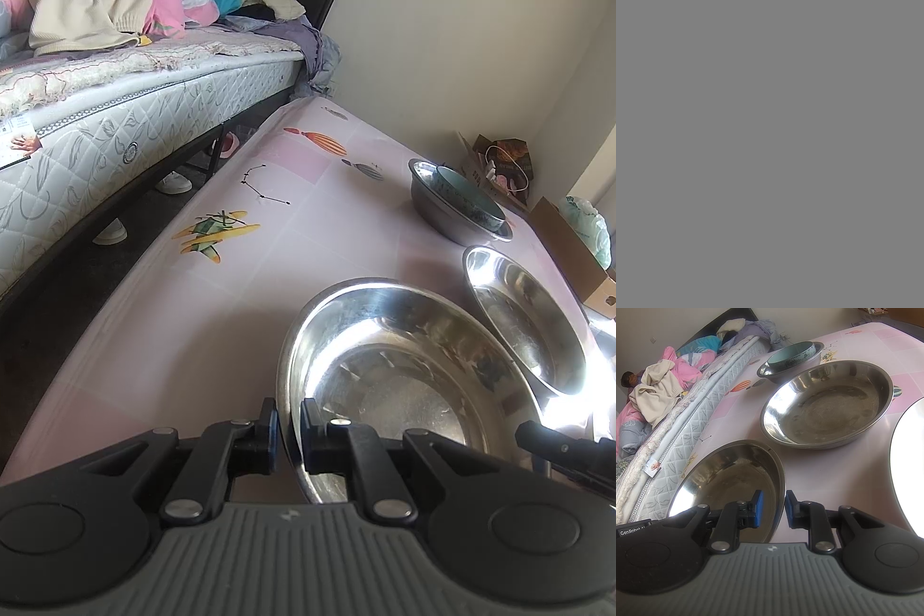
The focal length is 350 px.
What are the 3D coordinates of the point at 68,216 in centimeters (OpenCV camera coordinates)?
(-36.5, -14.7, 44.1)

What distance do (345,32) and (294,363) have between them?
1.966m

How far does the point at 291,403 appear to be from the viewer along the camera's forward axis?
143 mm

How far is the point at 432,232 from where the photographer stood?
0.407 meters

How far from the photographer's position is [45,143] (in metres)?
0.315

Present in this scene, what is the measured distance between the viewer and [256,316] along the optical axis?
218mm

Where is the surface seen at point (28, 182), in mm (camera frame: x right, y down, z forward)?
(-343, -163, 316)

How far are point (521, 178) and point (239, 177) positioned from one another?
172.2 cm

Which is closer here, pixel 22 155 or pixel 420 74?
pixel 22 155

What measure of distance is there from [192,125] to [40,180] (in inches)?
19.07

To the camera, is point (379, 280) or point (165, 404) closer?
point (165, 404)

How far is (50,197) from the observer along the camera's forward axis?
0.377m

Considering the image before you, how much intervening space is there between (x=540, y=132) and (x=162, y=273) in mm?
2116

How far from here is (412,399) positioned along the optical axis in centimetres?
20.6

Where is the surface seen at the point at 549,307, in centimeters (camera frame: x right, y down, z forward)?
(29.8, -0.4, 36.0)

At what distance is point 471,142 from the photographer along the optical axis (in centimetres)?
169.6

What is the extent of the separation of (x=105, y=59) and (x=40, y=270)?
1.054 feet

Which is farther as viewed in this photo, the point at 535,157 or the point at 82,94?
the point at 535,157

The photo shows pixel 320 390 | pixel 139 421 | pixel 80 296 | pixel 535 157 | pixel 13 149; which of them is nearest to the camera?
pixel 139 421

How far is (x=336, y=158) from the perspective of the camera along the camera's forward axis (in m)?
0.453

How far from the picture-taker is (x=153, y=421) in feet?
0.501

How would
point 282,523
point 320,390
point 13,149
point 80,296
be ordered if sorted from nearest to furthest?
point 282,523, point 320,390, point 13,149, point 80,296

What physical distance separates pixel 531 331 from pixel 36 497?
44.0 cm
